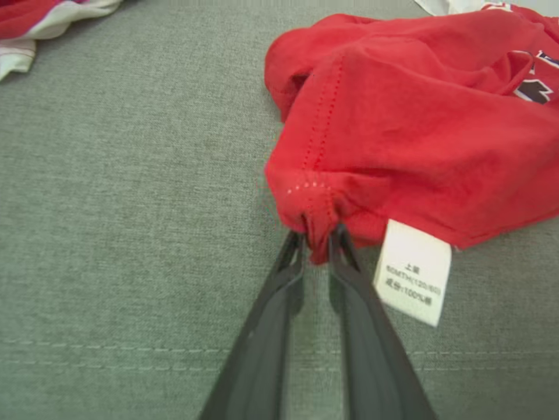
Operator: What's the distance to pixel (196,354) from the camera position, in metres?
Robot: 0.107 m
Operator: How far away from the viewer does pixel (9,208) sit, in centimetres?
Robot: 12.4 cm
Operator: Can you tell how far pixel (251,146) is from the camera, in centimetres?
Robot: 14.6 cm
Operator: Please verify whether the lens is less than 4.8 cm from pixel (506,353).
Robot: no
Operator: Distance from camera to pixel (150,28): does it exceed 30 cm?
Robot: no
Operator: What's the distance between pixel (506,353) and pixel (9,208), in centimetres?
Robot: 22.7 cm
